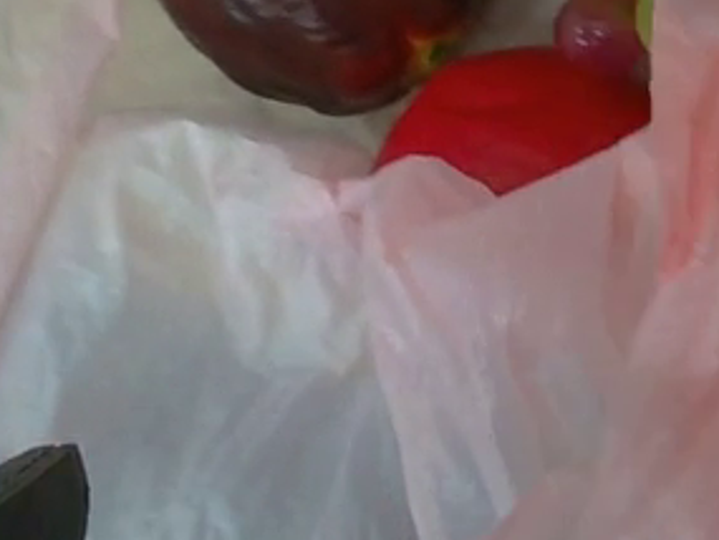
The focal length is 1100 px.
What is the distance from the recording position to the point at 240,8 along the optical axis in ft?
0.82

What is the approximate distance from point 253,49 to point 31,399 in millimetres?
93

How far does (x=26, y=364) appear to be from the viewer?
235 mm

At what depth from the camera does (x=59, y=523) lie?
134 millimetres

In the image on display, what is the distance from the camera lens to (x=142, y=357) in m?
0.24

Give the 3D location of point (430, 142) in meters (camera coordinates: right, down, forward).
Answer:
(0.015, -0.026, 0.226)

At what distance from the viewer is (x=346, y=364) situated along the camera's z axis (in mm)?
229

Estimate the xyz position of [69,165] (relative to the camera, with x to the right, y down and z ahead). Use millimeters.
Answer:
(-65, -24, 252)

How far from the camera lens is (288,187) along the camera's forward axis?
0.24 metres

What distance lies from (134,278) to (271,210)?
0.03 meters

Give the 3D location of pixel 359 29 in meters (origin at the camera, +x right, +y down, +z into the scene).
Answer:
(0.000, -0.053, 0.244)

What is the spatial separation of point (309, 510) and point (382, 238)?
5.9 cm

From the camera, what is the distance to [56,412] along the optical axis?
23.3cm

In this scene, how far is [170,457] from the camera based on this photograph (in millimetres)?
232

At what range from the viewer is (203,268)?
24.0 cm
